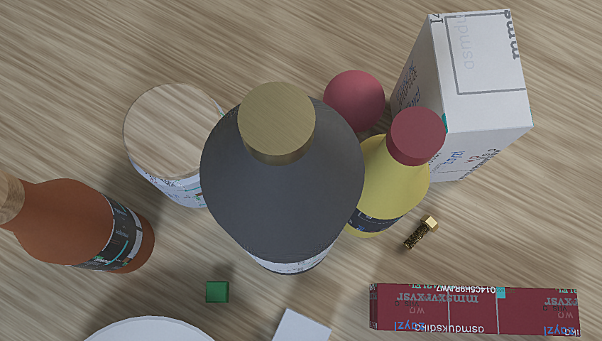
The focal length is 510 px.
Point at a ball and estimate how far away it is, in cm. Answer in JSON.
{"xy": [356, 99], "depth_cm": 46.8}
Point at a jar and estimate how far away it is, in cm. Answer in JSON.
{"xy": [171, 138], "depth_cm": 39.4}
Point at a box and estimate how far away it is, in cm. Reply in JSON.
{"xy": [467, 87], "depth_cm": 36.1}
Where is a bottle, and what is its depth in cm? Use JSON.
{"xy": [396, 170], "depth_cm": 30.9}
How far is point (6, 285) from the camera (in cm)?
48.3
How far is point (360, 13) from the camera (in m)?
0.56
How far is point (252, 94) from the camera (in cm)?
19.9
